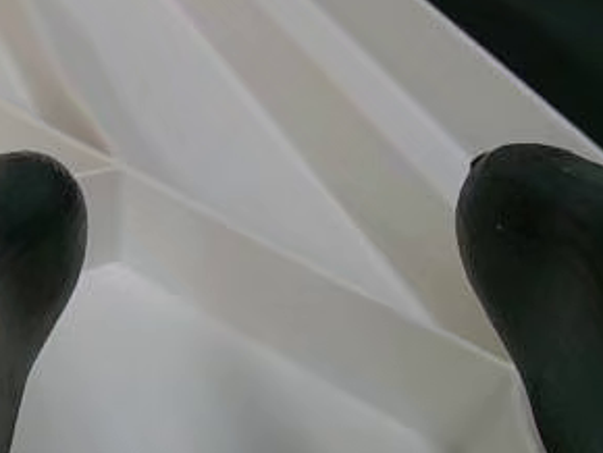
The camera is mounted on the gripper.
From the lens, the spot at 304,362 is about 19.8 cm away.
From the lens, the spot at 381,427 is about 19.1 cm away.
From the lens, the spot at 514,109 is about 24.2 cm away.
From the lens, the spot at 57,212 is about 9.0 cm away.
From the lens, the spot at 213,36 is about 27.8 cm away.
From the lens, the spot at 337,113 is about 24.7 cm away.
